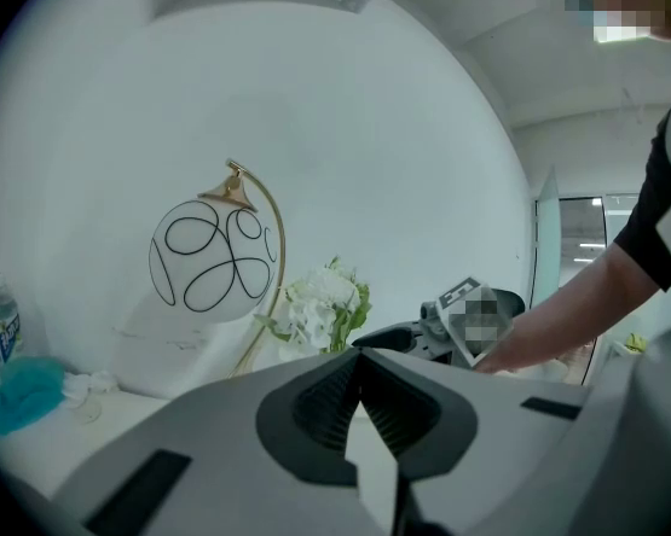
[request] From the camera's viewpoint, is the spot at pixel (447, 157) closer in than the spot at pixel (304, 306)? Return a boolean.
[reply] false
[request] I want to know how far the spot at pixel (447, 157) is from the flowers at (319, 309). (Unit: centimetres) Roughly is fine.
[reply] The spot at pixel (447, 157) and the flowers at (319, 309) sit about 72 centimetres from each other.
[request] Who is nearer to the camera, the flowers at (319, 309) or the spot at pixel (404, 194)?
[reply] Out of the flowers at (319, 309) and the spot at pixel (404, 194), closest to the camera is the flowers at (319, 309).
